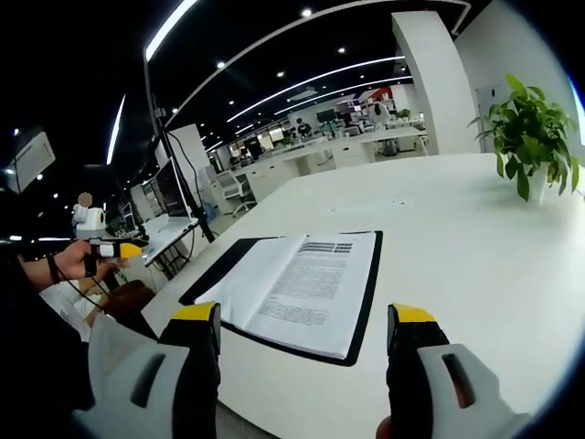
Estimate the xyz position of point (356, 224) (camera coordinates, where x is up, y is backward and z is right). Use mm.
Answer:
(-2, -504, 150)

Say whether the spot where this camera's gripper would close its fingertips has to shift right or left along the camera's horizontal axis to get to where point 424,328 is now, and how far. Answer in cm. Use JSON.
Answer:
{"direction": "right", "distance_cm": 7.6}

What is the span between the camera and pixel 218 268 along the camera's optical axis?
540 mm

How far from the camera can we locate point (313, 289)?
33.8 centimetres

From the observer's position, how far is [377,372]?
0.563 ft

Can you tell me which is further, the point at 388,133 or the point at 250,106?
the point at 250,106

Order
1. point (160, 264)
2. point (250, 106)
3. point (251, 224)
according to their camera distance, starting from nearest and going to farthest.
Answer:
point (251, 224) < point (160, 264) < point (250, 106)

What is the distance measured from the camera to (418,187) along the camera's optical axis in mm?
573

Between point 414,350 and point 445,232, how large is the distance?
1.217 feet

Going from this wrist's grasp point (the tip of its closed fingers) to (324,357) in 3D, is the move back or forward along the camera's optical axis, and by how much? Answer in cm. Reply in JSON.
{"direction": "forward", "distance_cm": 9.2}

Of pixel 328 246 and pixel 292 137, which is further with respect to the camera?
pixel 292 137

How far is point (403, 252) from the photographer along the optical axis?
1.126 ft

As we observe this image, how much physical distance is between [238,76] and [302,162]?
265.0 cm

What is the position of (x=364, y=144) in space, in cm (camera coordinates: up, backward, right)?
(103.3, -228.6, 84.1)

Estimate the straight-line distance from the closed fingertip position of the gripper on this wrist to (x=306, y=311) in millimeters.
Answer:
187

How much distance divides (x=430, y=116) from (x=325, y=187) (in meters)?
2.31

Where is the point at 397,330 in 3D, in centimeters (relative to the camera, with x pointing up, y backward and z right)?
(-6.8, -9.9, 6.2)

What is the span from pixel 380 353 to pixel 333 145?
251.5 centimetres

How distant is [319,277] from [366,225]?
0.21 meters

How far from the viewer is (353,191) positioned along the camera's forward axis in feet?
2.37

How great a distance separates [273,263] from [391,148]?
15.053 feet

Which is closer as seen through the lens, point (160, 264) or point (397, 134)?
point (160, 264)

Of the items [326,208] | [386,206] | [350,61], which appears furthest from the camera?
[350,61]

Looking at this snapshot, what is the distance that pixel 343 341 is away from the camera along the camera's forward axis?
22.2 cm

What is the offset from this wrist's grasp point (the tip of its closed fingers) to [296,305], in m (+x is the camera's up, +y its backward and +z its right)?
(-0.079, -0.189, -0.010)

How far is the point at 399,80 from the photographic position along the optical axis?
4.58 metres

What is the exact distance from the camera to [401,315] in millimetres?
112
